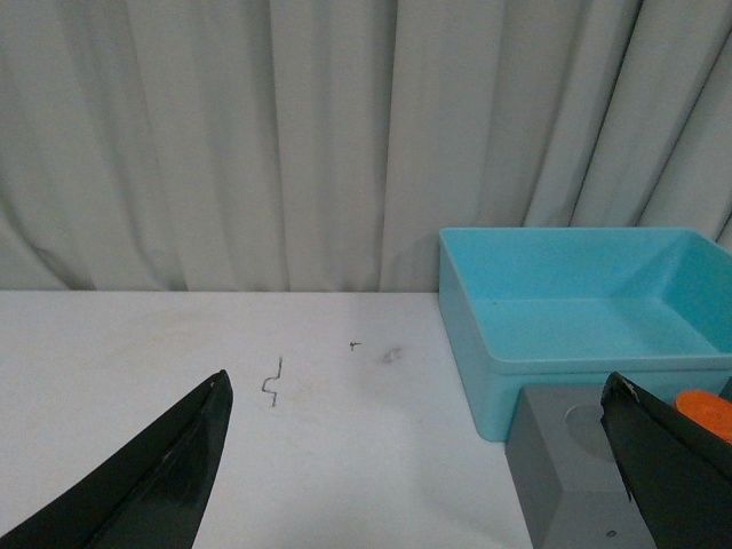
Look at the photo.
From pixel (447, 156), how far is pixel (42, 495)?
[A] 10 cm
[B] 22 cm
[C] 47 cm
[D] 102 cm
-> [C] 47 cm
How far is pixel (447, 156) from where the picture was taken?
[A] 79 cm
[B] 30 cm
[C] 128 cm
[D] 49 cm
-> [D] 49 cm
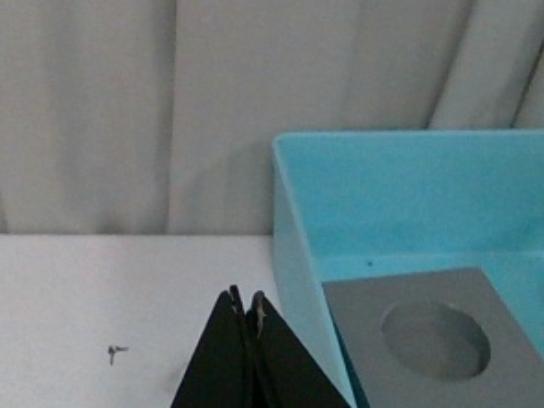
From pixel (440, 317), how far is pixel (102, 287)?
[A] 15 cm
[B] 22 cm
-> [B] 22 cm
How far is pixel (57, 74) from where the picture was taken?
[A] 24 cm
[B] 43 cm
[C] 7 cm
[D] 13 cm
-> [B] 43 cm
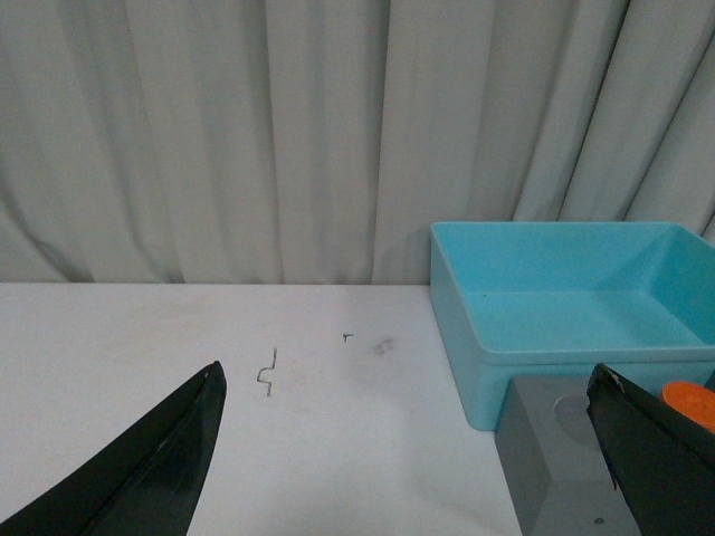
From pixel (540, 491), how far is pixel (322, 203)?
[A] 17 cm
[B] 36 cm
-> [B] 36 cm
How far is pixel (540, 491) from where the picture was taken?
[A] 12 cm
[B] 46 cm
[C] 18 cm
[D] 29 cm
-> [D] 29 cm
